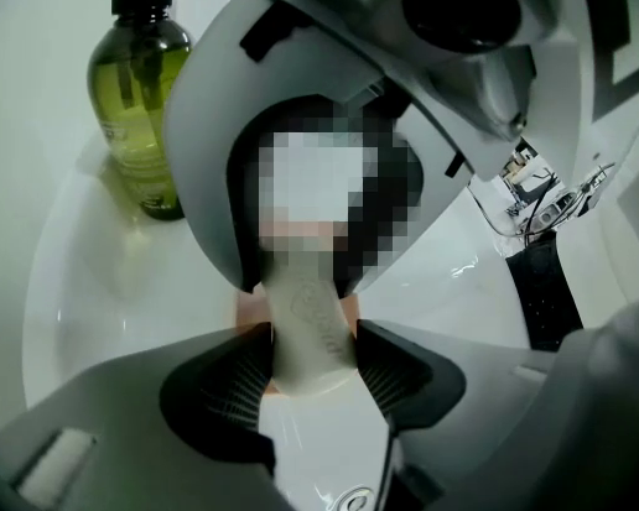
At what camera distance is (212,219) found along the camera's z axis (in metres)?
0.074

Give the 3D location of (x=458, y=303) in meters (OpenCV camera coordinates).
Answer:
(0.192, 0.071, 0.224)

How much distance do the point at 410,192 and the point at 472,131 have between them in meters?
0.042

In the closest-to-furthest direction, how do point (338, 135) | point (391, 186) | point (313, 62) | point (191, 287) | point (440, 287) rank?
point (313, 62), point (338, 135), point (391, 186), point (191, 287), point (440, 287)

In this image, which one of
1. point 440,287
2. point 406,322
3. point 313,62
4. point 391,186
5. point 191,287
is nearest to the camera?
point 313,62

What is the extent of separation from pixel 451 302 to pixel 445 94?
0.798 ft

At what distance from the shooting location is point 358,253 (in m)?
0.109

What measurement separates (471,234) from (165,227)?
0.402 m

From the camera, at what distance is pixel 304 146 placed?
67mm

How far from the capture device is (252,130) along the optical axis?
0.057 m

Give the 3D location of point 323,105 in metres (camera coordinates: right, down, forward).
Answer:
(0.002, -0.054, 0.054)

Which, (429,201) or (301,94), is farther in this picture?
(429,201)

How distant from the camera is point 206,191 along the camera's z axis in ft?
0.211

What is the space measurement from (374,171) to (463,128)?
46 millimetres

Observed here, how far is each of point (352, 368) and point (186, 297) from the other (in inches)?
4.38

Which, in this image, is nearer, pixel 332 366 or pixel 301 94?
pixel 301 94

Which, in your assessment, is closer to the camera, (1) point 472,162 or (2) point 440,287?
(1) point 472,162

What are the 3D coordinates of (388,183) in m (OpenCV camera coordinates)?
(0.035, -0.035, 0.086)

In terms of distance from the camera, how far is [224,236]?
0.271 feet

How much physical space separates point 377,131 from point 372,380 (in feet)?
0.336

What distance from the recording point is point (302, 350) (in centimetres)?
7.0

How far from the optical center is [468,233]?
264 millimetres

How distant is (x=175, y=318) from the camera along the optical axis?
0.103m
